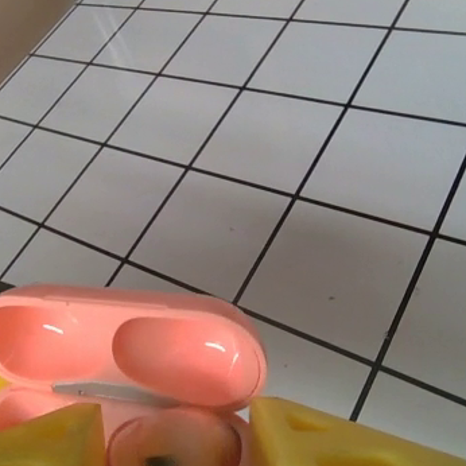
Keeping the lid where it is, which way must the white tile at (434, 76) be moved to reach it, right or left?
=> left
How must the lid at (187, 349) translate in the camera frame (left/right, up/down, forward/back) to arrive where the case at (138, 354) is?
=> 0.9 cm left, 0.2 cm down, 0.4 cm forward
The white tile doesn't move. Which direction in the frame, up or down, does the case at (138, 354) have to travel to reach it?
=> up
depth relative to the camera, the lid vs the white tile: farther or closer?
=> closer
